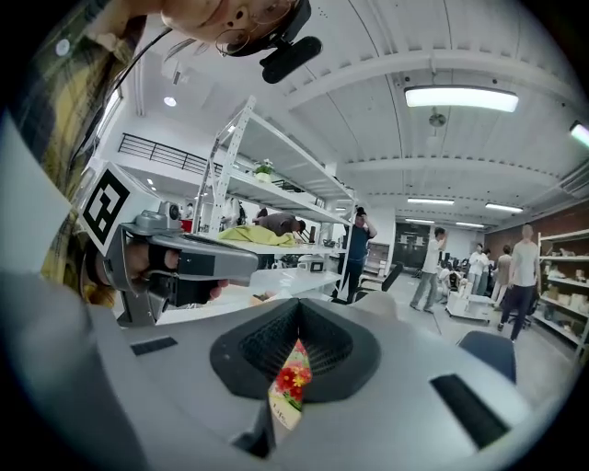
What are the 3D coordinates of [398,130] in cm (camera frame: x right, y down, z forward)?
(159.8, -157.8, 158.3)

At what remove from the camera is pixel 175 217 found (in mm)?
137

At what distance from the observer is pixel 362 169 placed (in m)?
2.791

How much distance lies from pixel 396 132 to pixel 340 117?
0.927 metres

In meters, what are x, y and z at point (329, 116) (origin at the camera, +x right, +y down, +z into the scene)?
(0.516, -1.754, 1.734)

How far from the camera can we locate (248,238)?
1108 mm

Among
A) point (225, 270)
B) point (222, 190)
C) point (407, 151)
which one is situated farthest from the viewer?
point (407, 151)

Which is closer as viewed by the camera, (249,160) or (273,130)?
(273,130)

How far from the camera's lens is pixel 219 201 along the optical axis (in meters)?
0.699

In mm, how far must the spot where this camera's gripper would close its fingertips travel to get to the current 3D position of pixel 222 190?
768

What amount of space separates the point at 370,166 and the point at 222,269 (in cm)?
337.5

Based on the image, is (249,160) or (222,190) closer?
(222,190)

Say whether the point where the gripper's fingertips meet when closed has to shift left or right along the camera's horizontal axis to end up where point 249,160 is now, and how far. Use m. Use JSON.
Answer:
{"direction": "left", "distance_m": 0.514}

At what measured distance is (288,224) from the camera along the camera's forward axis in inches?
88.20

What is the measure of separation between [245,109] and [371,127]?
201.9 centimetres

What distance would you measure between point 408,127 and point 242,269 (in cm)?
271.1

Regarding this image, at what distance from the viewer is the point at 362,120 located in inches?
65.65

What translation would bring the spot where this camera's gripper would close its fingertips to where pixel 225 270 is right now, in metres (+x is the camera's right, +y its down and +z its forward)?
(-0.058, -0.017, 0.010)

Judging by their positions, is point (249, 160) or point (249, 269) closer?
point (249, 269)

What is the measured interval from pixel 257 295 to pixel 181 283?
0.556 m

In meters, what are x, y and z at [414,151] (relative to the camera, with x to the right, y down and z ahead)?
(2.174, -1.475, 1.884)

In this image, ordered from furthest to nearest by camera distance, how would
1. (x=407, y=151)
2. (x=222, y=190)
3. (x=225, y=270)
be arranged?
(x=407, y=151)
(x=222, y=190)
(x=225, y=270)

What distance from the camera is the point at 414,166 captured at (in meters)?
2.080

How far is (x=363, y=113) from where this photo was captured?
1523mm

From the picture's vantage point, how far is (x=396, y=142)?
1.859 m

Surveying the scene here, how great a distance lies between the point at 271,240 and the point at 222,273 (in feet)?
3.358
